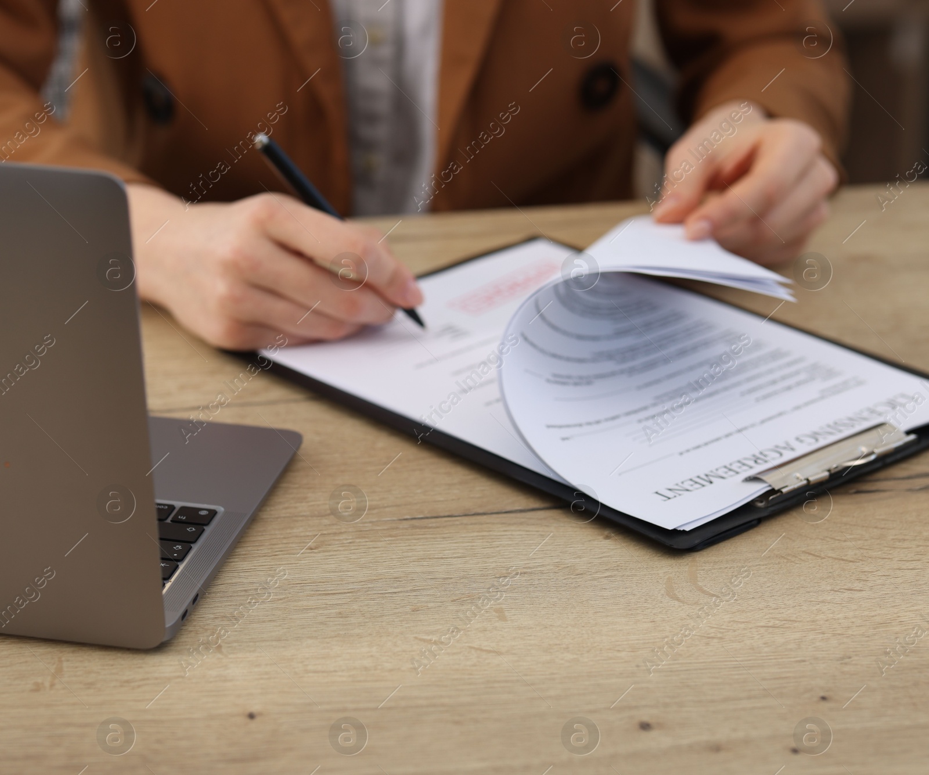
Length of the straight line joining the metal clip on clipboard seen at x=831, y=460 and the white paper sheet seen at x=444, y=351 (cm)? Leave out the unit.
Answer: 25
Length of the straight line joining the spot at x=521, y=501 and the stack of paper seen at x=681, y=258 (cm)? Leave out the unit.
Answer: 19
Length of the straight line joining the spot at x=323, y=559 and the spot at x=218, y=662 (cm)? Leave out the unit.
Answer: 8
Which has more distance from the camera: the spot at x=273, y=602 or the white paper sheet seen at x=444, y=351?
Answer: white paper sheet seen at x=444, y=351
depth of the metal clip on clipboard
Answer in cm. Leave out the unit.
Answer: 66
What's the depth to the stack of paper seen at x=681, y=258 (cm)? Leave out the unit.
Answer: 74
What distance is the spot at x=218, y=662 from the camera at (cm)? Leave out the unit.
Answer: 56
